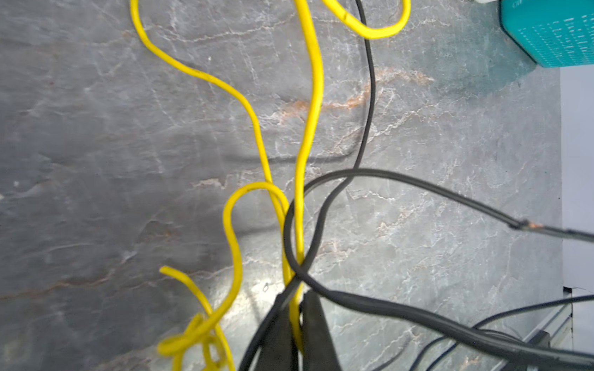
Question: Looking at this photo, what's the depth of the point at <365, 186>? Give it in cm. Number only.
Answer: 18

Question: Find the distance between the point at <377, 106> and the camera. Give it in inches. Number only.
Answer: 7

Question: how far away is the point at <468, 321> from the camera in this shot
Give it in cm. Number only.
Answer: 27

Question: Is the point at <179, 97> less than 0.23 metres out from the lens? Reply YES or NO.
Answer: YES.

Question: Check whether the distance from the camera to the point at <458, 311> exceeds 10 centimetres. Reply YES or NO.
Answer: YES.

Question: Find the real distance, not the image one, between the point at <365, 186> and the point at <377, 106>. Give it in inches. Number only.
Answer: 2

